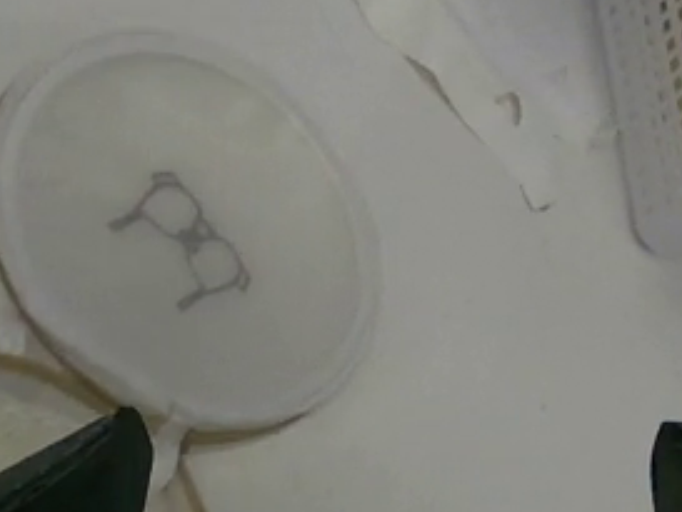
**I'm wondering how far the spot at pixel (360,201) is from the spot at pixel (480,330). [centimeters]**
8.3

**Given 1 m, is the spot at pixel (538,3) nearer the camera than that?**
Yep

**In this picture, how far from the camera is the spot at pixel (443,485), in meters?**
0.419

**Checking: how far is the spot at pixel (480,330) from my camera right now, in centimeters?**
45.2

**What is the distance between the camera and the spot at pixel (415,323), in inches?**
17.1

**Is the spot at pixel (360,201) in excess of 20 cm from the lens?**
Yep

